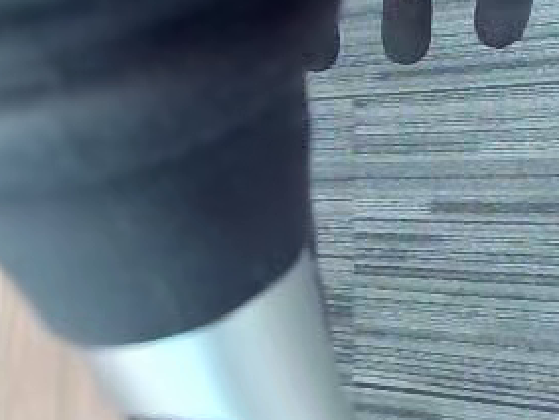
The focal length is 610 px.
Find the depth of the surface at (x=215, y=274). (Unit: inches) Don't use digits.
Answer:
two inches
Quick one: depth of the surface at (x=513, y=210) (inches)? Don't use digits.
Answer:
twenty-three inches
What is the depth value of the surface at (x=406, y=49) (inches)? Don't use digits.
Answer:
eight inches
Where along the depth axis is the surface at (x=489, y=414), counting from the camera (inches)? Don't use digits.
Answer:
twenty-three inches
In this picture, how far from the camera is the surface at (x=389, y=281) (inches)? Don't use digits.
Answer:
twenty-five inches
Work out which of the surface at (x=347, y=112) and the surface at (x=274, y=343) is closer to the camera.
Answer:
the surface at (x=274, y=343)
